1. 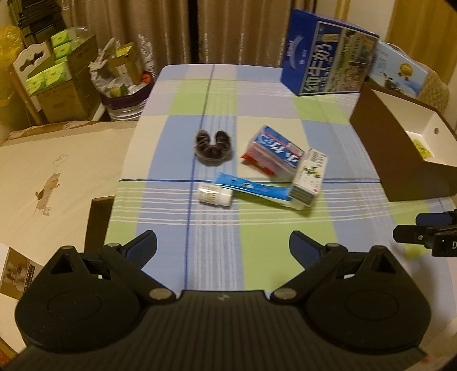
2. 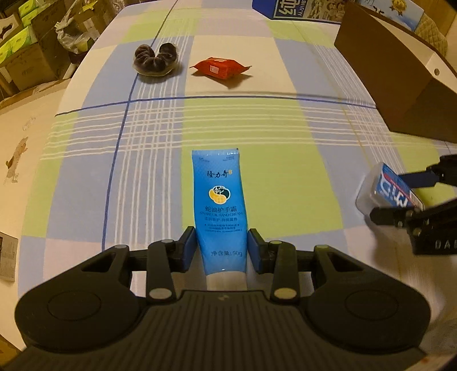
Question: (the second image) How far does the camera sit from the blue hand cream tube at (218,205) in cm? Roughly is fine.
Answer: About 15 centimeters from the camera.

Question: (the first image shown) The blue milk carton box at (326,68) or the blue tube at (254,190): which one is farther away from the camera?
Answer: The blue milk carton box is deeper.

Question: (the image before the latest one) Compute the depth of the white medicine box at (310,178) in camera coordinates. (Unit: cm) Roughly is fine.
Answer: Roughly 28 centimeters from the viewpoint.

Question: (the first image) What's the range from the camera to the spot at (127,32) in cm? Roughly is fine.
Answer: 116 centimeters from the camera.

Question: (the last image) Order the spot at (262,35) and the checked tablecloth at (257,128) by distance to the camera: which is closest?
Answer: The closer one is the checked tablecloth at (257,128).

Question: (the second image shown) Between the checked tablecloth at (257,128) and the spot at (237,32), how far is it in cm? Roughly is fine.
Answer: approx 24 centimeters

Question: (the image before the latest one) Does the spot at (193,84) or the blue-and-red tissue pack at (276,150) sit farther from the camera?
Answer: Looks like the spot at (193,84).

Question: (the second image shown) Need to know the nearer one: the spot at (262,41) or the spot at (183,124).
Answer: The spot at (183,124) is nearer.

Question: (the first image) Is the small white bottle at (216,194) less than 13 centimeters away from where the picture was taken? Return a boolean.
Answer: False

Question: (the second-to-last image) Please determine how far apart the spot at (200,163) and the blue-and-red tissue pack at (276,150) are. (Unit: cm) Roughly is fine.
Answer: I get 13 centimeters.

